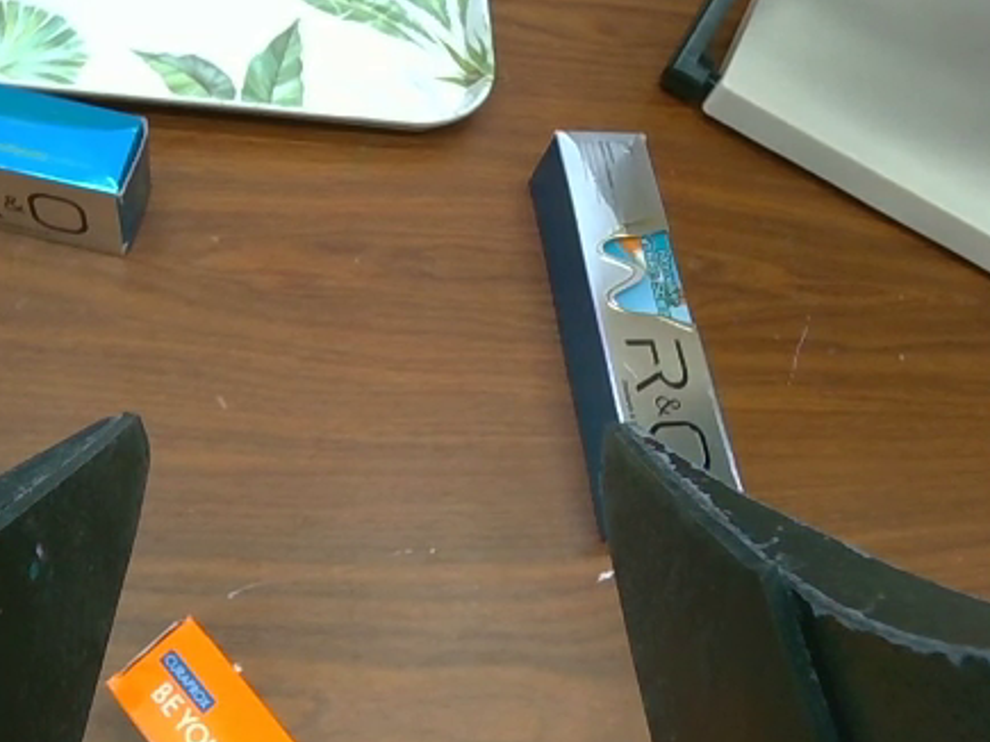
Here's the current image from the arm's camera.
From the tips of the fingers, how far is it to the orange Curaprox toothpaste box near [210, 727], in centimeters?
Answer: 17.9 cm.
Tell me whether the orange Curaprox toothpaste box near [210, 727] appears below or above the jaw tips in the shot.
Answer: Below.
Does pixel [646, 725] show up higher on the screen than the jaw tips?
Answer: No.
